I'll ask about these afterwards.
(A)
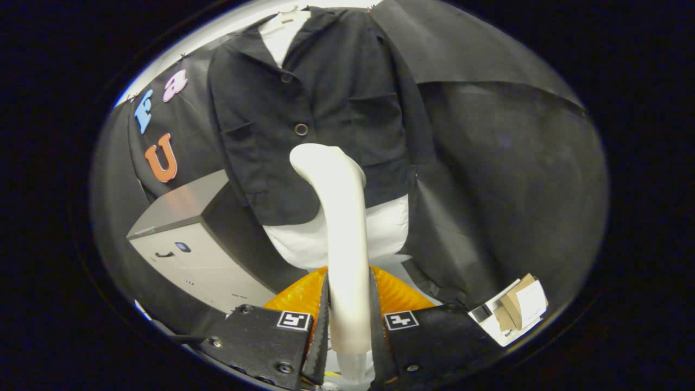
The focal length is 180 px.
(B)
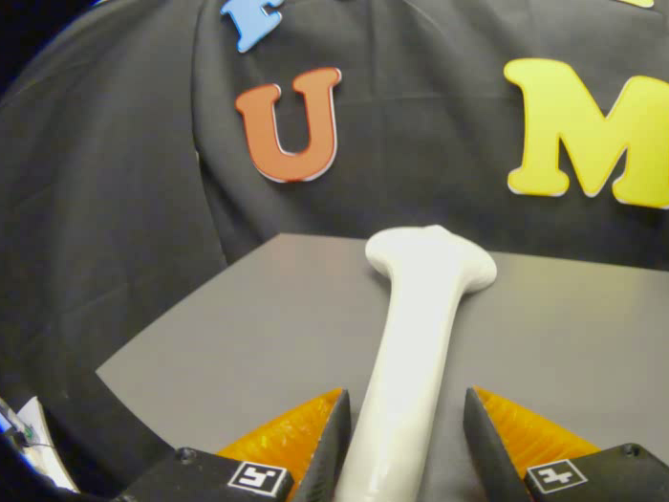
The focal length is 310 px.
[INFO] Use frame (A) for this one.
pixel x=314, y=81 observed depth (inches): 9.2
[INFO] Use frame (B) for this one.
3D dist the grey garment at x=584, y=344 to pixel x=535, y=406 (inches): 2.8
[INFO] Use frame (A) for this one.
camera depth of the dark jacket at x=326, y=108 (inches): 10.3
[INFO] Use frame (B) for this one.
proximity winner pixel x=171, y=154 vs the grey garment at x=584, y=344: grey garment at x=584, y=344
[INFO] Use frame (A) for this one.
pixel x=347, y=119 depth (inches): 10.7
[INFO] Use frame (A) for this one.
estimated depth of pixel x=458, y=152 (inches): 20.5
